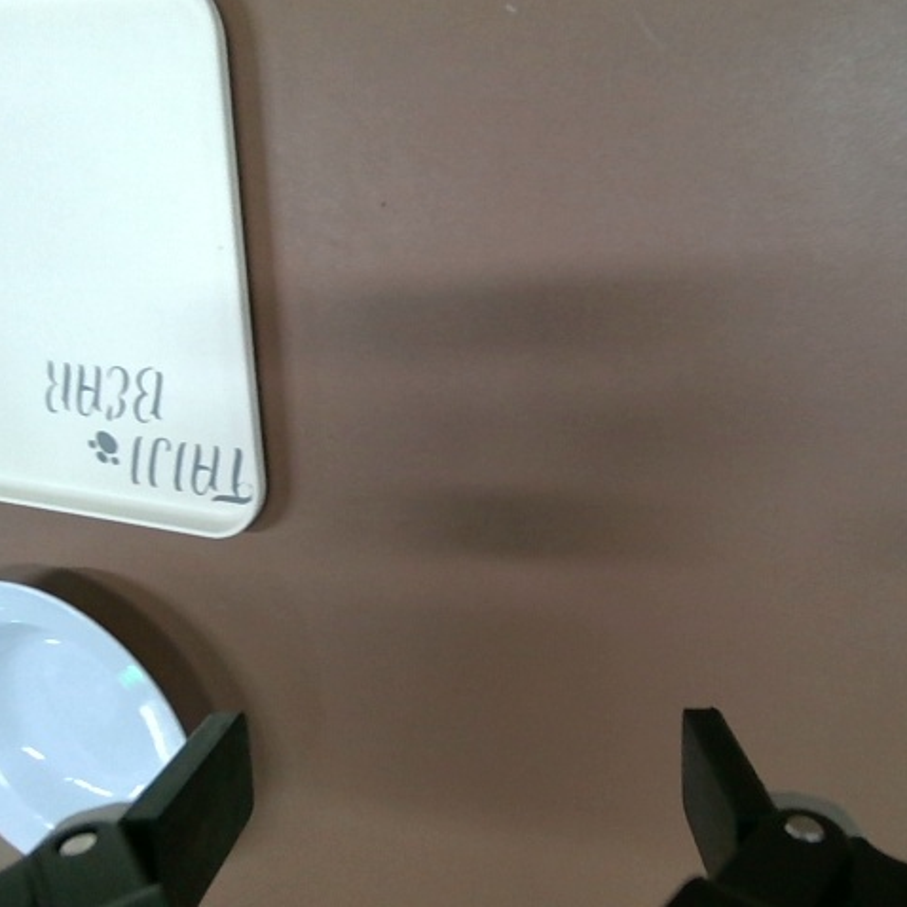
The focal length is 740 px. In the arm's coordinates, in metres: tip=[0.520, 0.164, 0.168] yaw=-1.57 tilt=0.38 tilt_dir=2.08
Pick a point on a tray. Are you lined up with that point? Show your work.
Tray: at (80, 361)
Spot straight below the gripper: (618, 480)
Offset right in the picture ≈ -0.288 m
Offset up in the picture ≈ 0.041 m
Picture right, in the arm's axes = (cos(yaw), sin(yaw)) = (cos(-1.57), sin(-1.57)) = (0.001, -1.000)
Picture up, in the arm's axes = (-sin(yaw), cos(yaw)) = (1.000, 0.001)
Move = offset right · picture right + offset up · picture up = -0.288 · (0.001, -1.000) + 0.041 · (1.000, 0.001) = (0.041, 0.288) m
New position = tip + move = (0.520, 0.164) + (0.041, 0.288) = (0.561, 0.452) m
Length of the move = √(0.041² + 0.288²) = 0.291 m
Lined up (within 0.02 m)? 0.291 ≥ 0.02, so no
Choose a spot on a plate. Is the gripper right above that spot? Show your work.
Plate: at (50, 727)
Spot straight below the gripper: (618, 480)
Offset right in the picture ≈ -0.369 m
Offset up in the picture ≈ -0.204 m
Picture right, in the arm's axes = (cos(yaw), sin(yaw)) = (cos(-1.57), sin(-1.57)) = (0.001, -1.000)
Picture up, in the arm's axes = (-sin(yaw), cos(yaw)) = (1.000, 0.001)
Move = offset right · picture right + offset up · picture up = -0.369 · (0.001, -1.000) + (-0.204) · (1.000, 0.001) = (-0.204, 0.369) m
New position = tip + move = (0.520, 0.164) + (-0.204, 0.369) = (0.316, 0.533) m
Length of the move = √((-0.204)² + 0.369²) = 0.422 m
Lined up (within 0.02 m)? 0.422 ≥ 0.02, so no
